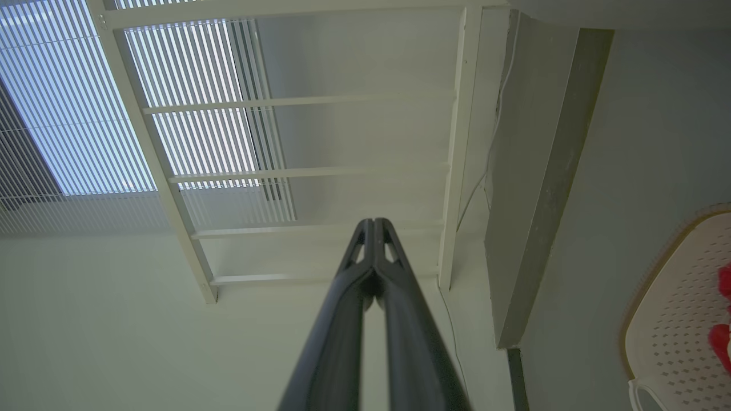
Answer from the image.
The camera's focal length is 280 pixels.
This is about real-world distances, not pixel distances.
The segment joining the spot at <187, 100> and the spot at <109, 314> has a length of 0.84 metres.
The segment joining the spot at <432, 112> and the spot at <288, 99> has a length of 0.47 metres.
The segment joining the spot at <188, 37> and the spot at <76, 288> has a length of 1.04 metres.
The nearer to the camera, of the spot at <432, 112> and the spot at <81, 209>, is the spot at <432, 112>.
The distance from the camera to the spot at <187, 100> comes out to 0.78 metres.
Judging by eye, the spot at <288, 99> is 0.67 metres from the camera.
